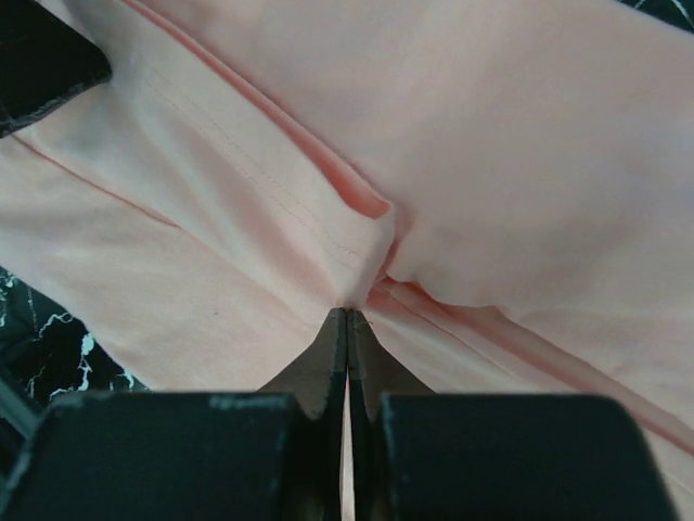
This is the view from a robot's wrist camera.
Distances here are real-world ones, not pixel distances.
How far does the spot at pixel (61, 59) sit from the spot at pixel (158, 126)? roughly 1.7 inches
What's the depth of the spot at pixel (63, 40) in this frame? roughly 6.8 inches
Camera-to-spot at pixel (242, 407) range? roughly 1.3 inches
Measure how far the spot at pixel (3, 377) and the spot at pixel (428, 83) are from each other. roughly 12.3 inches
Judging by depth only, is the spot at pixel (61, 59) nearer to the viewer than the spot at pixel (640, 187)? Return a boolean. false
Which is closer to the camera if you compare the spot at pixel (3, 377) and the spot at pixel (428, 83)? the spot at pixel (428, 83)
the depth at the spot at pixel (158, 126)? roughly 7.2 inches
